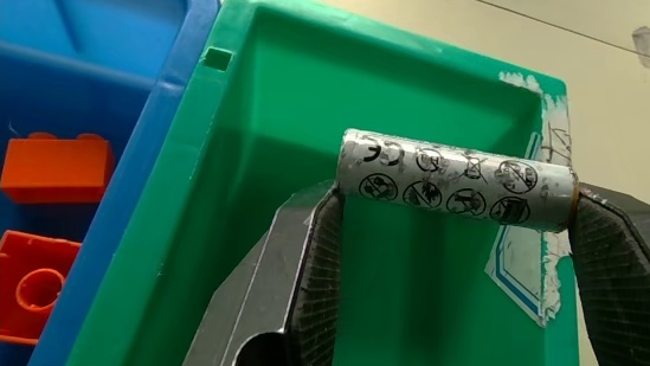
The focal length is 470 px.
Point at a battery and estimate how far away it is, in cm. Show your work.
Location: (456, 184)
Endpoints: (339, 161), (576, 202)
Apparent span = √((576 − 339)² + (202 − 161)²) = 241 px
Real span ≈ 4.9 cm
Depth = focal length × real span / apparent span = 470 × 4.9 / 241 = 9.6 cm
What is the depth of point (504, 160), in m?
0.097
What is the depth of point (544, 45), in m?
0.307
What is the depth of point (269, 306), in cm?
6.1
